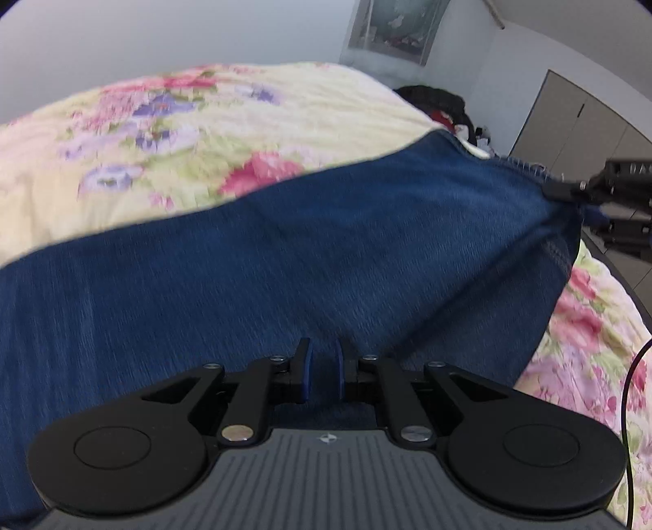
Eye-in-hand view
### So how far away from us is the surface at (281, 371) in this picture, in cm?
9.8 centimeters.

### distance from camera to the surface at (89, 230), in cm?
20.2 centimeters.

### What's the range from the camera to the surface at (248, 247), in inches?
8.5 inches.

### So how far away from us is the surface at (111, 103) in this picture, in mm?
385 millimeters.

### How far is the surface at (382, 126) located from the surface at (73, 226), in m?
0.458 meters.

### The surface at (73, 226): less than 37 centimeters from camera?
Yep.

